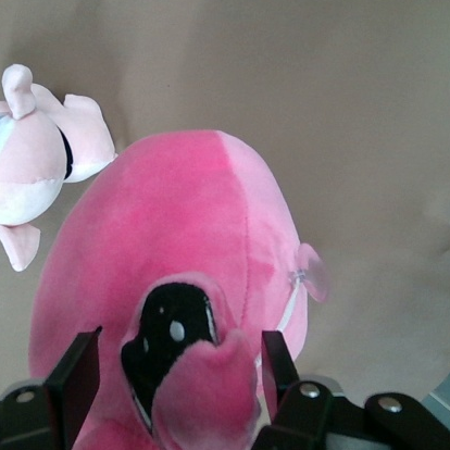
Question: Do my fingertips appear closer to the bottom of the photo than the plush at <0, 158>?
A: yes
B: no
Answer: A

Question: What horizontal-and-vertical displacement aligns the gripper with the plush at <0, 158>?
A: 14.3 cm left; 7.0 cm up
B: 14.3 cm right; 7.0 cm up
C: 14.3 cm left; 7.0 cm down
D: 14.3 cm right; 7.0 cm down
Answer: A

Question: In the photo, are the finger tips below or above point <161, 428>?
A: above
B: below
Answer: A

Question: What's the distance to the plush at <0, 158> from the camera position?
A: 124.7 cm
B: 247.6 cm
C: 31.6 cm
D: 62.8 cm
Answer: C

